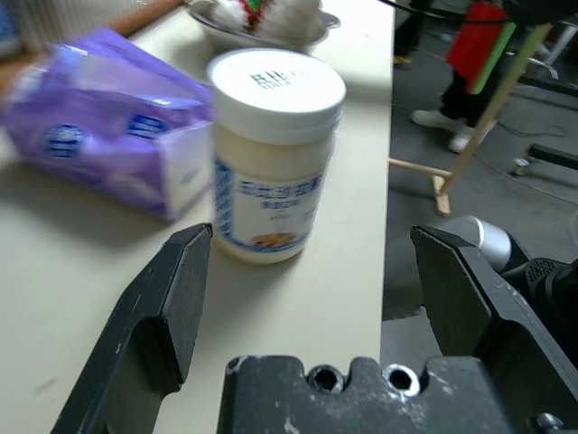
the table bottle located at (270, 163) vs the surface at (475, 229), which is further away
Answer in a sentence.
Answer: Of the pair the table bottle located at (270, 163) and the surface at (475, 229), the one farther out is the surface at (475, 229).
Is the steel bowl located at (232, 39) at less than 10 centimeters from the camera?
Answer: no
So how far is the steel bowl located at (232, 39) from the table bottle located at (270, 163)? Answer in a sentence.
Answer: A straight line from the steel bowl located at (232, 39) to the table bottle located at (270, 163) would be 24.7 centimeters long.
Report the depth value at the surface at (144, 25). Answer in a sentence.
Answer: The surface at (144, 25) sits 39.2 centimeters from the camera.
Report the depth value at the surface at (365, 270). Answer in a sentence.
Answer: Seen from the camera, the surface at (365, 270) lies at a depth of 19.6 centimeters.
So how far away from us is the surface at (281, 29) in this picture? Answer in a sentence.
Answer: From the viewpoint of this photo, the surface at (281, 29) is 33.2 centimeters away.
